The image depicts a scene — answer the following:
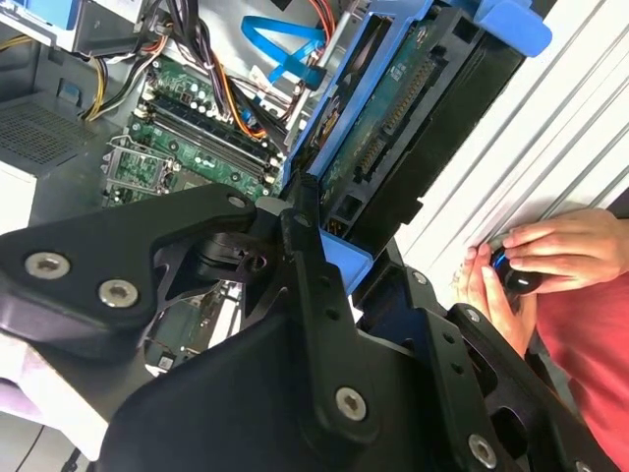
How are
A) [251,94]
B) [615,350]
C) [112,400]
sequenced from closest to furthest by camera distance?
[112,400], [251,94], [615,350]

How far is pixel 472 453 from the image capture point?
0.067 m

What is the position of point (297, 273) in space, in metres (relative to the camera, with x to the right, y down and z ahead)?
(-0.004, 0.009, 0.091)

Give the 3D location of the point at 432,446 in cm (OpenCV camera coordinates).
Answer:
(2.2, 4.0, 7.2)

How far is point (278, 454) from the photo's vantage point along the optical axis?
6.0 centimetres

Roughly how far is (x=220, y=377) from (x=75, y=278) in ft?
0.099

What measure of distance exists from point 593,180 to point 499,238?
12.2 centimetres

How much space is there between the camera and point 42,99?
40.2cm

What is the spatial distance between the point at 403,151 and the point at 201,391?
0.085 metres

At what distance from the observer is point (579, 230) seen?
431mm

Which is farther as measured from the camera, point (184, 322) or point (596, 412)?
point (596, 412)

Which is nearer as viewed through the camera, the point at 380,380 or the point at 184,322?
the point at 380,380

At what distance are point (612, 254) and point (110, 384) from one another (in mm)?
517

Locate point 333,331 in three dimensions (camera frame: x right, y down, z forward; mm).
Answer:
(4, 20, 78)

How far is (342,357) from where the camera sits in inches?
2.90

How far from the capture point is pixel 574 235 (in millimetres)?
428

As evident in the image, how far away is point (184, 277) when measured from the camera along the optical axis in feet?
0.358

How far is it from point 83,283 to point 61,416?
23mm

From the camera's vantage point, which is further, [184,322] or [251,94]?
[184,322]

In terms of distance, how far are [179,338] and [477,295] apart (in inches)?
14.24

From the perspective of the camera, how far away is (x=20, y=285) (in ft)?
0.199

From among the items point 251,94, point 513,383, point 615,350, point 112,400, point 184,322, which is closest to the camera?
point 112,400

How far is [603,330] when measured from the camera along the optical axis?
2.071 feet
